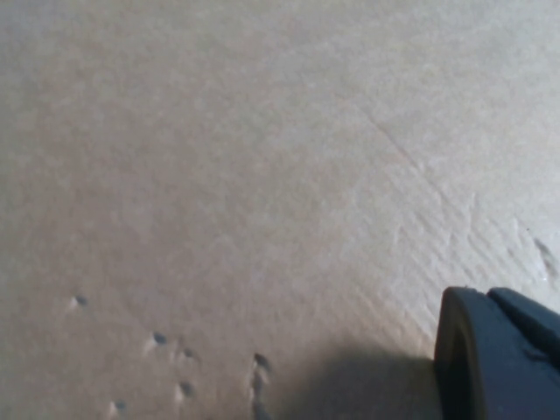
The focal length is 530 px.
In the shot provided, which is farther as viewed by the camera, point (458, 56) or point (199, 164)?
point (458, 56)

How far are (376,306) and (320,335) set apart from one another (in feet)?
0.050

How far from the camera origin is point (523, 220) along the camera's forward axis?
0.141m

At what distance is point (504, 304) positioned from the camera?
10.7 cm

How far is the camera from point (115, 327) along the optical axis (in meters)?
0.099

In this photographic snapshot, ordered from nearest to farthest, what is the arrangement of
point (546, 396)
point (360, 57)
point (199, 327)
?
1. point (546, 396)
2. point (199, 327)
3. point (360, 57)

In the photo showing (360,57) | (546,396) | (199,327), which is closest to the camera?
(546,396)

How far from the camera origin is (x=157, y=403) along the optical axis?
94mm

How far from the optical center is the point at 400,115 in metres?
0.149

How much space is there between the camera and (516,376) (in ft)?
0.269

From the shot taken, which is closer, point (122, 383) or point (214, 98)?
point (122, 383)

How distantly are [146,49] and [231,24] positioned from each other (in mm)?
27

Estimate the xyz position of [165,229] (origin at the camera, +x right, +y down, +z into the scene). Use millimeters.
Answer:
(-23, 3, 112)

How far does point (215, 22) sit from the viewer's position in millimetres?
148

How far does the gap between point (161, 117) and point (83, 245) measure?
0.123 feet

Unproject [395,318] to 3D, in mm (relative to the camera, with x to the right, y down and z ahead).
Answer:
(26, 22, 116)

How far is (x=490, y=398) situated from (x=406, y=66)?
11.1cm

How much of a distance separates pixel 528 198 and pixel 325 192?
0.060 meters

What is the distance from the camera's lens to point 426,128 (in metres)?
0.149

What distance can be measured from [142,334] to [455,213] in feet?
0.272

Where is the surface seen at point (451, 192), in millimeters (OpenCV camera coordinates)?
(46, -7, 139)

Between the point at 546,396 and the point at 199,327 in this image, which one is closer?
the point at 546,396

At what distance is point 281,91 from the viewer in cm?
14.1
